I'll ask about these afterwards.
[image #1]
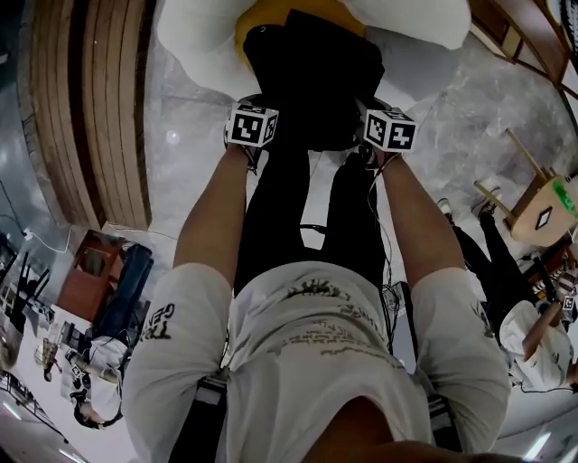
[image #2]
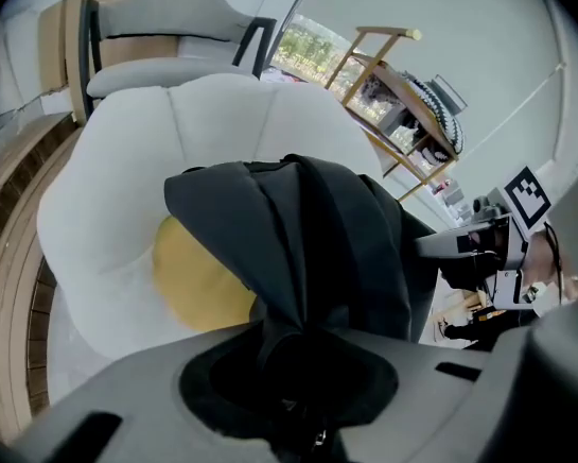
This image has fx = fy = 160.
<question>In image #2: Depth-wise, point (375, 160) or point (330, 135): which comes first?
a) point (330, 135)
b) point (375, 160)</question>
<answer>a</answer>
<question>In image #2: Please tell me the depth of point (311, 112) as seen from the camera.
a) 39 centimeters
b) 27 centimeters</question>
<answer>a</answer>
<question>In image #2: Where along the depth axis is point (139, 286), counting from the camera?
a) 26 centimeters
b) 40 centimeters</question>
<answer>a</answer>
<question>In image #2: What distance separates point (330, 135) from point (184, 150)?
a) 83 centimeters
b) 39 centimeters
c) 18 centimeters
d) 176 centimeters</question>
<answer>b</answer>
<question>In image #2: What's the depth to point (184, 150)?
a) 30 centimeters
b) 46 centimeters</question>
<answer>a</answer>
